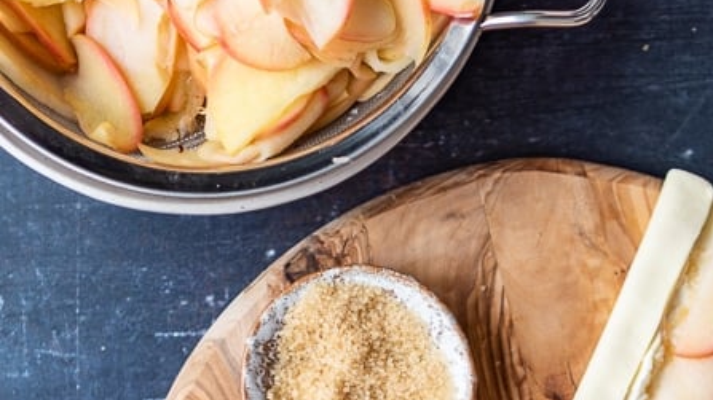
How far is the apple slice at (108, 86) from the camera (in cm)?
87.0
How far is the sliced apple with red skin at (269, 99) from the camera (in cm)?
85.9
